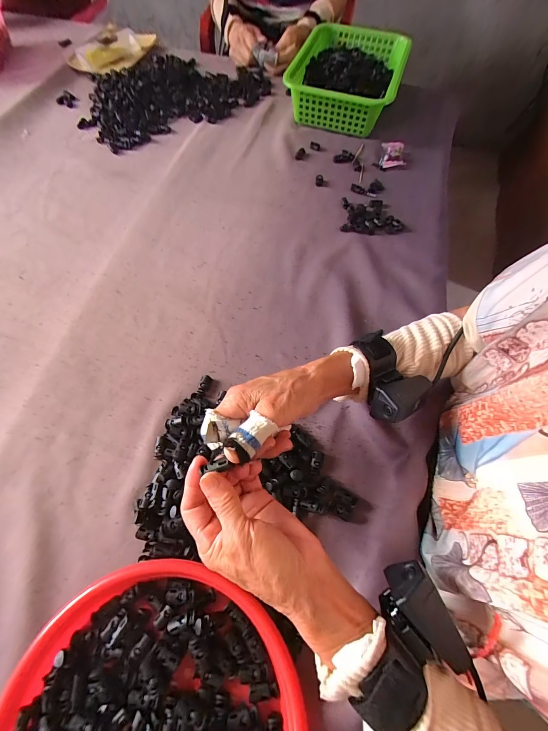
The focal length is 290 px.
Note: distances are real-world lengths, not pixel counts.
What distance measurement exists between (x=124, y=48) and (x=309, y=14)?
0.461m

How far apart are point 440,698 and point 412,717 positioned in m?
0.032

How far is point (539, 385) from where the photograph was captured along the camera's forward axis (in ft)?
0.695

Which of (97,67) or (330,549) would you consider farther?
(97,67)

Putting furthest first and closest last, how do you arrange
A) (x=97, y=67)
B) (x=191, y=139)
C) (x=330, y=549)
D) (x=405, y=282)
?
(x=97, y=67)
(x=191, y=139)
(x=405, y=282)
(x=330, y=549)

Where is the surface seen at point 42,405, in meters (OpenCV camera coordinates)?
(-0.298, 0.051, 0.380)

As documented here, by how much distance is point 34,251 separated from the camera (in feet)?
1.617

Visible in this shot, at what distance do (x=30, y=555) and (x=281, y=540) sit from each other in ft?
0.950

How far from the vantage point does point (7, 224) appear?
0.512m

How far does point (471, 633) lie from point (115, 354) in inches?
18.88

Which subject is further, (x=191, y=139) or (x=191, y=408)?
(x=191, y=139)

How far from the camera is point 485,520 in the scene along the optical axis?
0.228m

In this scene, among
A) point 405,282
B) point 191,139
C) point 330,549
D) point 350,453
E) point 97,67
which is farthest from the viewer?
point 97,67

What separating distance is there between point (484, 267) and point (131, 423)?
1.776 meters

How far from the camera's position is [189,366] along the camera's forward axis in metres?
0.409

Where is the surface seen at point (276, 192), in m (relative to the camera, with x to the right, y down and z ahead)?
(0.005, -0.324, 0.554)

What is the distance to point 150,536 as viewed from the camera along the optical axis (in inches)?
12.54

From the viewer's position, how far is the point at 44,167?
22.86 inches

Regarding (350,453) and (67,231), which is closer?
(350,453)

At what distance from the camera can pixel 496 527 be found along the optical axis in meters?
0.217

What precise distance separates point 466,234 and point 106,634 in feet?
5.871

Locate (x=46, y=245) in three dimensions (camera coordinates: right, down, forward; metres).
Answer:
(-0.385, -0.204, 0.499)

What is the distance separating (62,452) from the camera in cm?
35.8
